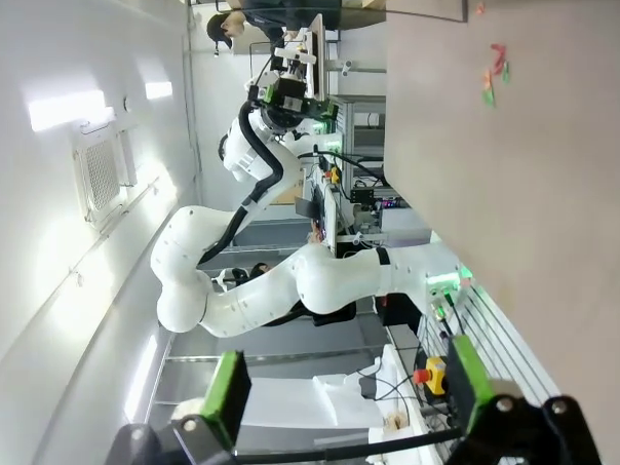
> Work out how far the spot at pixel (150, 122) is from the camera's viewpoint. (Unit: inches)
146 inches
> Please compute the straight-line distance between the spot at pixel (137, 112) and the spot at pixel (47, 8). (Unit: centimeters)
172 centimeters
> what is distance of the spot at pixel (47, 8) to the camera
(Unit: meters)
1.65 meters
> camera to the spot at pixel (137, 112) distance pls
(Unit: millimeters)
3347 millimeters
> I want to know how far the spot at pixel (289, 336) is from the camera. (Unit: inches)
156 inches
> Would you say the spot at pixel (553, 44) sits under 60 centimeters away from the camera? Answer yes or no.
yes
